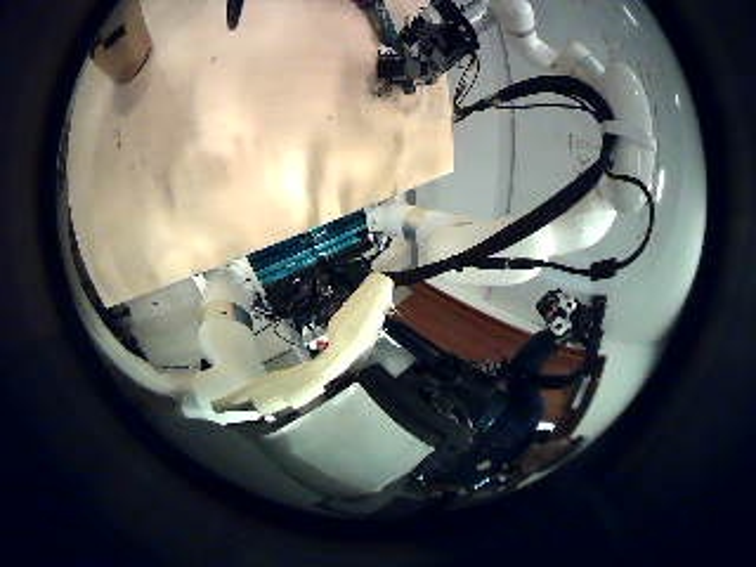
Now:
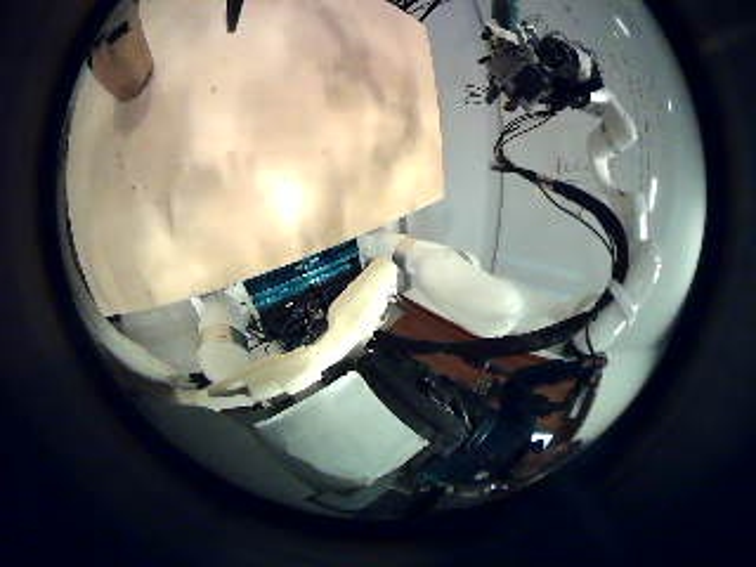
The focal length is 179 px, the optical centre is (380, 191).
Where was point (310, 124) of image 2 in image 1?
[311, 98]
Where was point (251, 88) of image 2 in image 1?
[249, 65]
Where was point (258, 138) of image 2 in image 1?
[258, 114]
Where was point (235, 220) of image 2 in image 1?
[237, 199]
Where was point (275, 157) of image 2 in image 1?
[276, 133]
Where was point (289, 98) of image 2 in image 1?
[288, 73]
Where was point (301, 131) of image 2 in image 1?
[302, 105]
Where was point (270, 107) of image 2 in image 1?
[269, 83]
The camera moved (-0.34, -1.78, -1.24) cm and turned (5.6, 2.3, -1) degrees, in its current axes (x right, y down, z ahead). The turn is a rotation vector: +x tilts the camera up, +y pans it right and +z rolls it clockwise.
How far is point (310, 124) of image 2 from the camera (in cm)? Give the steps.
Same point in image 1: (311, 98)
Lens distortion: too large to triangulate
Estimated depth ≈ 34.9 cm
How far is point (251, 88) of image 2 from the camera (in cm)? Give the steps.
Same point in image 1: (249, 65)
Lens distortion: too large to triangulate
Estimated depth ≈ 25.7 cm
